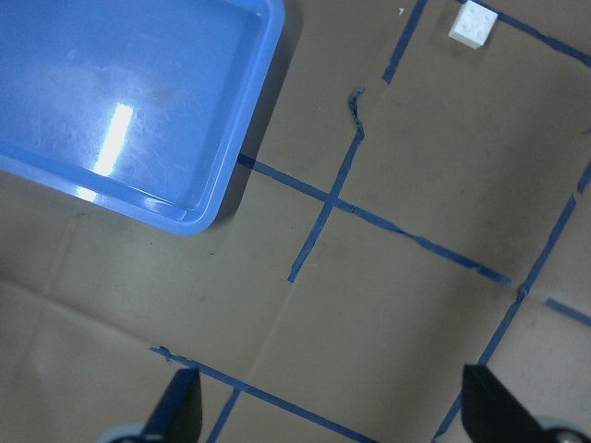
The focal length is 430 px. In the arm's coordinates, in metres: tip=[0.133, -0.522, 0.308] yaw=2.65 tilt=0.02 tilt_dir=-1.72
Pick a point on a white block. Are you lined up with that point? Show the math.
White block: pixel (475, 20)
Where the gripper would land: (311, 247)
Error right in the picture ~ 0.162 m
Error up in the picture ~ 0.224 m
Picture right, in the arm's axes = (cos(yaw), sin(yaw)) = (cos(2.65), sin(2.65)) = (-0.882, 0.472)
Picture up, in the arm's axes = (-sin(yaw), cos(yaw)) = (-0.472, -0.882)
Move = error right * picture right + error up * picture up = 0.162 * (-0.882, 0.472) + 0.224 * (-0.472, -0.882) = (-0.249, -0.121) m
Target = tip + move = (0.133, -0.522) + (-0.249, -0.121) = (-0.116, -0.643) m
Length of the move = sqrt((-0.249)**2 + (-0.121)**2) = 0.277 m
Lined up (within 0.02 m)? 0.277 >= 0.02, so no
